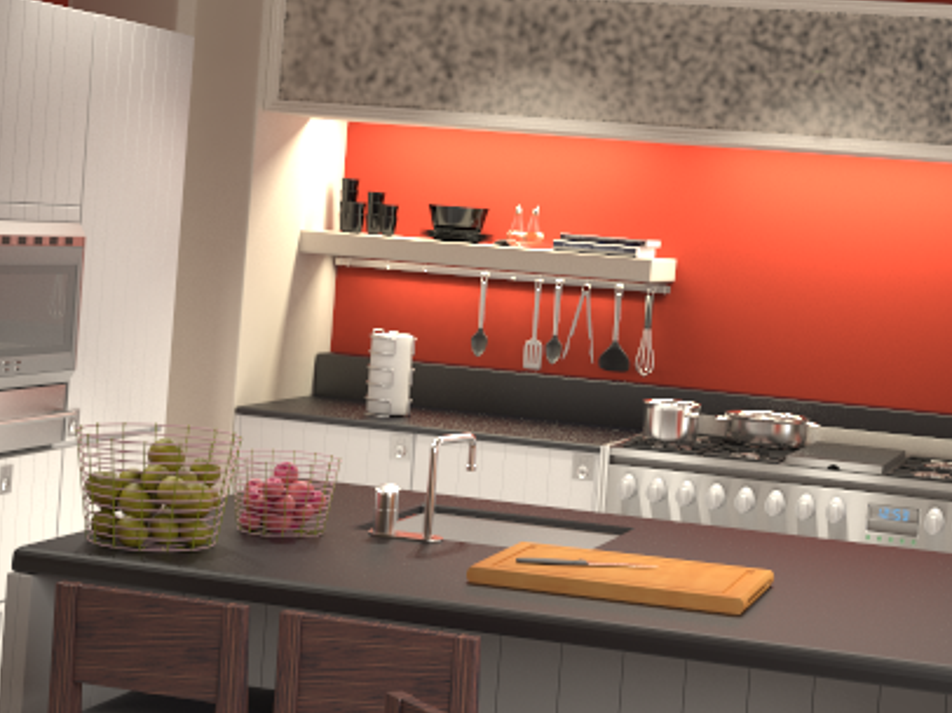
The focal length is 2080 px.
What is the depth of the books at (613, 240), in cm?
771.3
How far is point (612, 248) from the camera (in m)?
7.68
